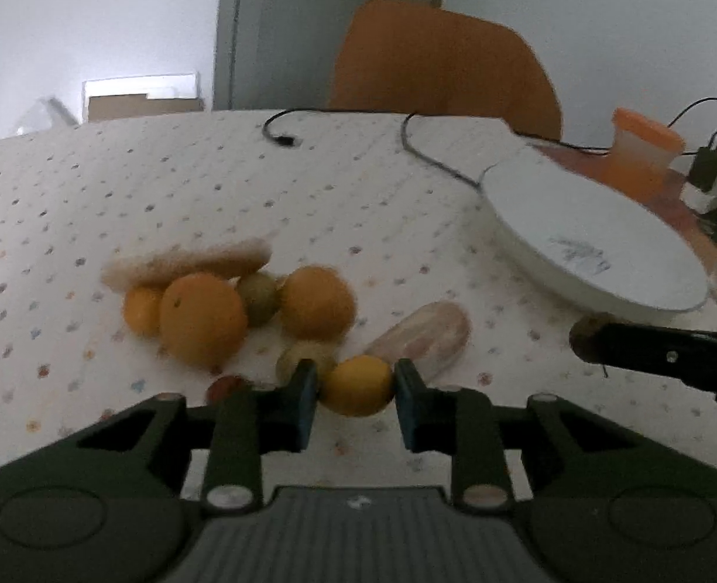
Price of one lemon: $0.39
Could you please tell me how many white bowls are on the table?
There is one white bowl on the table.
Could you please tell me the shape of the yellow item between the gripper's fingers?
Round, like a ball
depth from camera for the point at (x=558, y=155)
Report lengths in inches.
21.8 inches
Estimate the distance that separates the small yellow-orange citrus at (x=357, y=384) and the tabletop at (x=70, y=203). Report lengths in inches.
10.8 inches
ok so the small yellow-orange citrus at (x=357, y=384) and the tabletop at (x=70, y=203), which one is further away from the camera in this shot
The tabletop
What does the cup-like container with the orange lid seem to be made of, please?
It seems to be plastic
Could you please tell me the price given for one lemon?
$0.39
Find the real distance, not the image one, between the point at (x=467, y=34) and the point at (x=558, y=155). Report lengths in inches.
13.7 inches
